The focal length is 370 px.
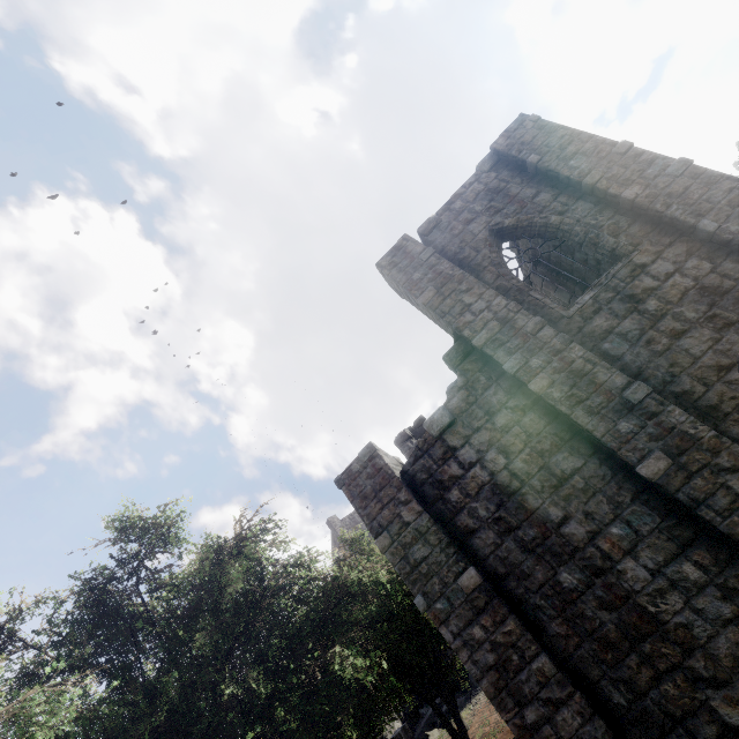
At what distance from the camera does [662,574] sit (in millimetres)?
6215

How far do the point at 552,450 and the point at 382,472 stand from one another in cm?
367

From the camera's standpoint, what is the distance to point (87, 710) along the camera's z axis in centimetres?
708

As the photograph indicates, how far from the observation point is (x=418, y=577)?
24.7 ft

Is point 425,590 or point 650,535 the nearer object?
point 650,535

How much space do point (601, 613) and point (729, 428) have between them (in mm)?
3905

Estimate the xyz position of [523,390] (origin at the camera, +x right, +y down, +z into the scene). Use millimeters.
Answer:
(3393, 470, 8133)

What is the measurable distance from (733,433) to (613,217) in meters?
5.23

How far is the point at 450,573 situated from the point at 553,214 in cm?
877

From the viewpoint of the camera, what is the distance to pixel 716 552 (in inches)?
237

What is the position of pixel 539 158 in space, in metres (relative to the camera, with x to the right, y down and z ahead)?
(4.45, -5.51, 9.66)

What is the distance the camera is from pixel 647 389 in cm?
683

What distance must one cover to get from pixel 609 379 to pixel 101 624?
13009 mm

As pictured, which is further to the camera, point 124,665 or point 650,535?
point 124,665

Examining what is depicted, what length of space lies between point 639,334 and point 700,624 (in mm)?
5053

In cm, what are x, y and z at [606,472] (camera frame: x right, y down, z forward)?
(450, 196, 700)

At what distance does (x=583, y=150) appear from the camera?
9273mm

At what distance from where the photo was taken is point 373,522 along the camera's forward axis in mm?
8312

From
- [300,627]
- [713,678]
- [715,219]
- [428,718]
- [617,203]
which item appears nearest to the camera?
[713,678]

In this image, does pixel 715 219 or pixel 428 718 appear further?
pixel 428 718

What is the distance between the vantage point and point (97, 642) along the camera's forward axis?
9352 millimetres

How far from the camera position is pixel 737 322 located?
693 centimetres

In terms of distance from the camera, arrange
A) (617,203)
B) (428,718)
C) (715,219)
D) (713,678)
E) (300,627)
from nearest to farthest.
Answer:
(713,678) < (715,219) < (617,203) < (300,627) < (428,718)
